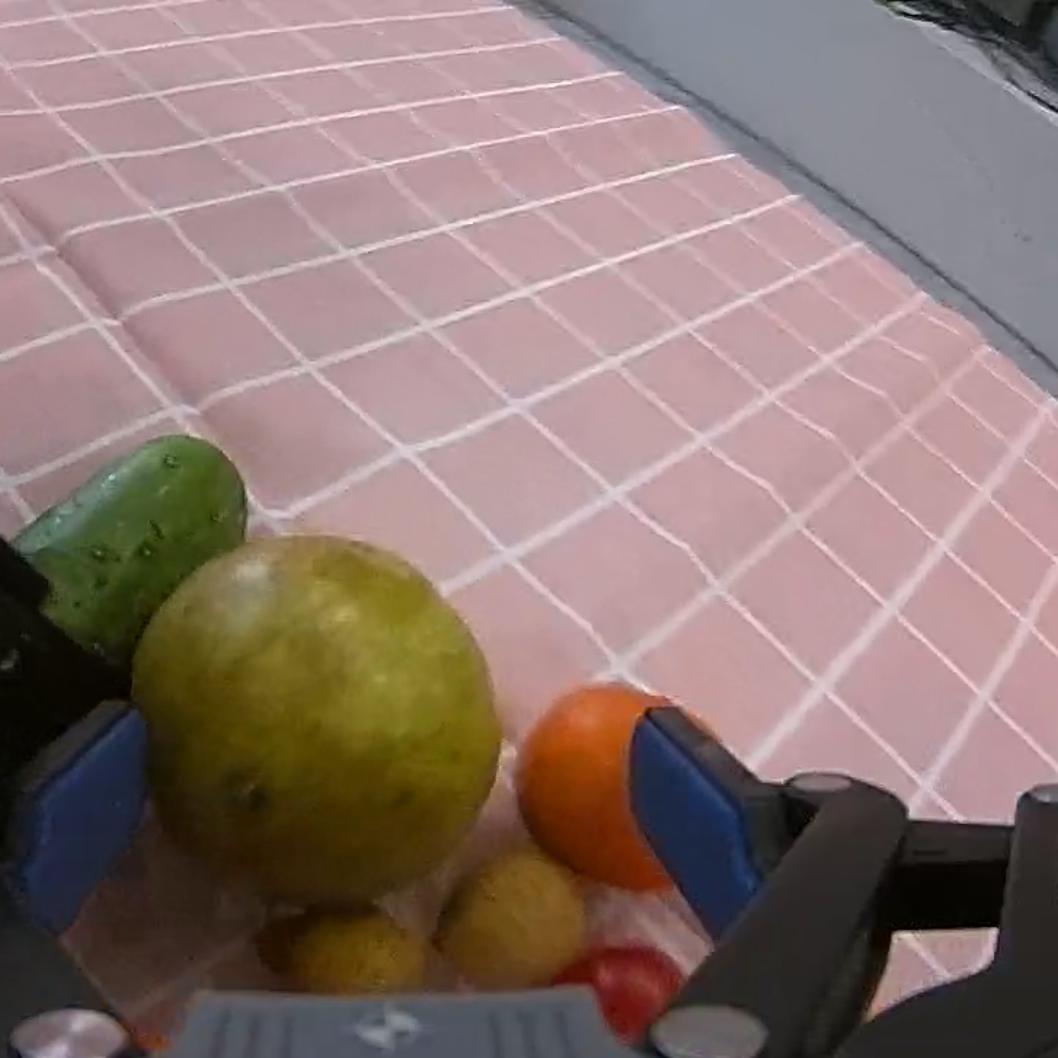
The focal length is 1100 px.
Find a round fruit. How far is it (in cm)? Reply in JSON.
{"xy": [316, 703], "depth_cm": 15.1}
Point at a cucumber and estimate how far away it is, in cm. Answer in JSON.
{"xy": [154, 512], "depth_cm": 19.5}
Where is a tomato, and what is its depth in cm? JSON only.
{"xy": [630, 978], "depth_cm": 17.0}
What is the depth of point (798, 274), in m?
0.417
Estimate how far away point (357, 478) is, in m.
0.269
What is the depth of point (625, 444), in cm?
30.7
